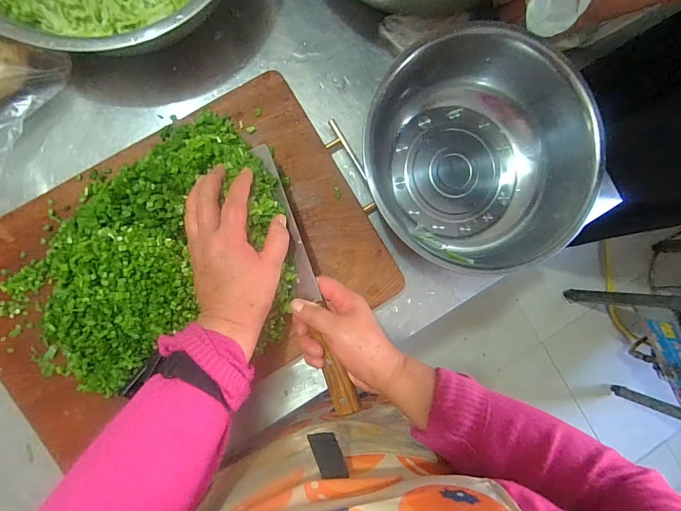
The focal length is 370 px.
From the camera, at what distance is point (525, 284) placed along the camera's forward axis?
4.444 feet

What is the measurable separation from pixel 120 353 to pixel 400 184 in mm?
403

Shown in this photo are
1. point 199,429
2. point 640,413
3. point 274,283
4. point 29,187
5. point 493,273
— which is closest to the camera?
point 199,429

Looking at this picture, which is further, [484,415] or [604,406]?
[604,406]

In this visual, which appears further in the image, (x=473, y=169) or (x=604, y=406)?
(x=604, y=406)

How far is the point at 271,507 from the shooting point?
256 mm

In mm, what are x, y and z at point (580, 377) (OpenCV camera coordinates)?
(930, 473, 1394)

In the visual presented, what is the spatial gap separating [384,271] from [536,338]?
115.0 centimetres

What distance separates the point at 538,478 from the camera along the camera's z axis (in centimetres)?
28.6

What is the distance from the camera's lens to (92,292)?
1.349ft

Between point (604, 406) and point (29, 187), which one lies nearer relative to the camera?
point (29, 187)

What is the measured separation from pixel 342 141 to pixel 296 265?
0.186m

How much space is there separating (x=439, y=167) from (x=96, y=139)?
0.458 metres

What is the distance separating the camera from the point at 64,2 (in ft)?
1.536

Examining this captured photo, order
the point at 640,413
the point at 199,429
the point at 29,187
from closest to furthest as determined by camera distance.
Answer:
the point at 199,429, the point at 29,187, the point at 640,413

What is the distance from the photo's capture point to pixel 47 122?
0.487 metres

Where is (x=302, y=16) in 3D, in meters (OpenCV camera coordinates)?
(-0.050, -0.317, 0.513)

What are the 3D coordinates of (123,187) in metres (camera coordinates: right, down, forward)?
(-0.238, -0.074, 0.417)

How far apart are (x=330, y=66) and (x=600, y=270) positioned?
1334 mm

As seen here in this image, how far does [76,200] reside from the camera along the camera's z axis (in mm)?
452

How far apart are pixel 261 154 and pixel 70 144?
0.271 meters

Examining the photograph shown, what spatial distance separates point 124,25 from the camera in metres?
0.463

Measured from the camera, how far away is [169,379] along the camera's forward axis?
12.19 inches
